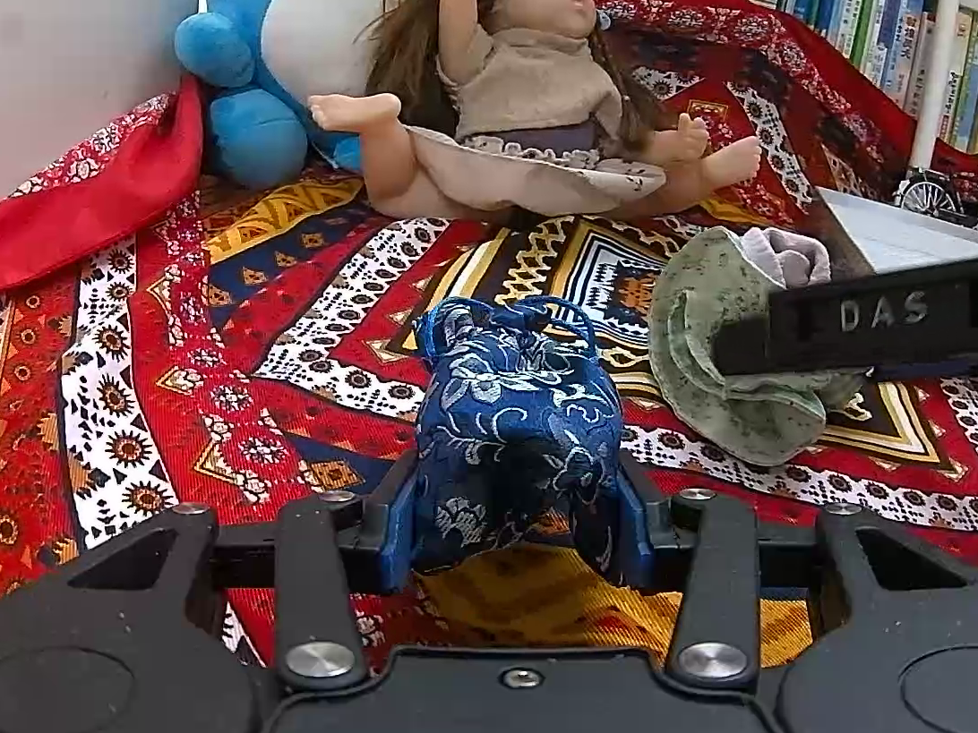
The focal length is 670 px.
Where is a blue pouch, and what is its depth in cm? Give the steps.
Position in the image: (522, 421)
Endpoints: (417, 435), (621, 436)
Size in the image = √((621 - 417)² + (436 - 435)²) = 204 px
Physical size ≈ 4.1 cm
Distance from the camera = focal length · physical size / size in the image = 670 · 4.1 / 204 = 13.5 cm
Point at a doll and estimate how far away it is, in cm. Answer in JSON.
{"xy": [492, 53], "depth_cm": 38.6}
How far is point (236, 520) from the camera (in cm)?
16.7
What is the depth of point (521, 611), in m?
0.156
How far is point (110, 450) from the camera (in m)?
0.178
